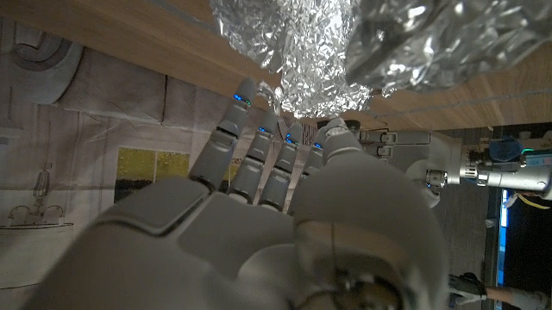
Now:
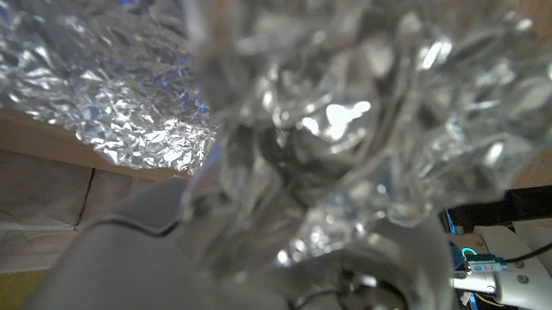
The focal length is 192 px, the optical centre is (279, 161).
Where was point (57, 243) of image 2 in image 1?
[152, 132]
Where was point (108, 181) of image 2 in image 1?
[178, 87]
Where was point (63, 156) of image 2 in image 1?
[145, 60]
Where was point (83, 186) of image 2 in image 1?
[161, 90]
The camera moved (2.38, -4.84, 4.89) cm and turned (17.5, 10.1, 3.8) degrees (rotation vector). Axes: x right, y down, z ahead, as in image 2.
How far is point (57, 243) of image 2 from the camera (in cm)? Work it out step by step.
Same point in image 1: (152, 132)
Lens distortion: small, but non-square pixels can throw off triangulation
Depth by eye: about 36.2 cm
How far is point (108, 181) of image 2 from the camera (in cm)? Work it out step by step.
Same point in image 1: (178, 87)
Lens distortion: small, but non-square pixels can throw off triangulation
Depth by eye: about 43.3 cm
